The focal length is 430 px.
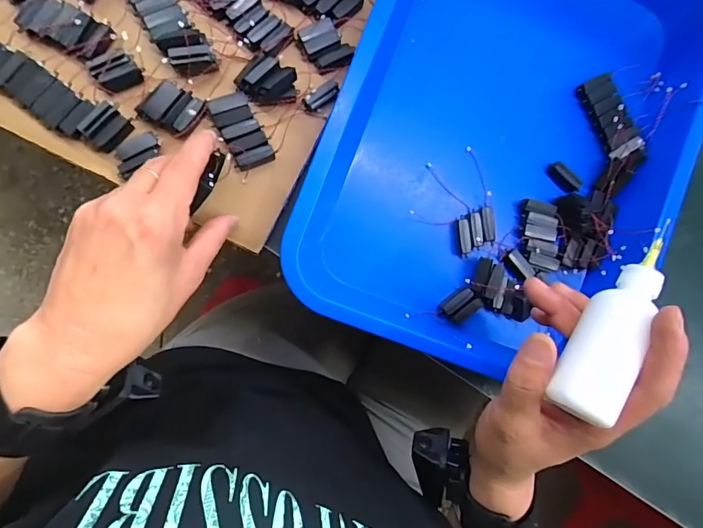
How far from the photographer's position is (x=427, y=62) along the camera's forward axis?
1.164 feet

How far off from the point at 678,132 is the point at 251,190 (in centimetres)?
33.7

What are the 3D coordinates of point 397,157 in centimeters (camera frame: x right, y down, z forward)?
(3.7, -8.6, 35.0)

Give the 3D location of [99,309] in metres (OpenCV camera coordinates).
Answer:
(-0.131, 0.024, 0.225)

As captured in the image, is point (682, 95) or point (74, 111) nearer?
point (74, 111)

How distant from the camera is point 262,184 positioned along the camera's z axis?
32.3 centimetres

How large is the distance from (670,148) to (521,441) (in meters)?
0.266

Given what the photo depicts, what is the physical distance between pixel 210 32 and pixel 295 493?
319 millimetres

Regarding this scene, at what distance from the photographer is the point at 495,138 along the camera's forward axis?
357mm

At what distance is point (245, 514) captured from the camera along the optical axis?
21.9cm

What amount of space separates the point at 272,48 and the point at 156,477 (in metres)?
0.285

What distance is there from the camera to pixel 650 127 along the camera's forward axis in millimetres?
352

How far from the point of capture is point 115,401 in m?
0.266

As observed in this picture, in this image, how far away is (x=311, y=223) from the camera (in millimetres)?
338

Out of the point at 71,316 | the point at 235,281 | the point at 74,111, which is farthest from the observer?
the point at 235,281

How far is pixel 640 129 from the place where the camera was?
0.357 metres

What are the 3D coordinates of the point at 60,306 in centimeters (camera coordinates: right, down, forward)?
(-15.3, 2.2, 22.8)

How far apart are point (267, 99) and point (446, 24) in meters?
0.168

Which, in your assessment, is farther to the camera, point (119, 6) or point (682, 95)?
point (682, 95)

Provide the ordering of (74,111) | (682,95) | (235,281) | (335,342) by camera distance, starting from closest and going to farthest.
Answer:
(74,111), (682,95), (335,342), (235,281)

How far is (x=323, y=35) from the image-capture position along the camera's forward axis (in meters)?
0.320

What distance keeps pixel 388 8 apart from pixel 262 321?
0.329 m

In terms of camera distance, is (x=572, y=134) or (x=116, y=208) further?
(x=572, y=134)
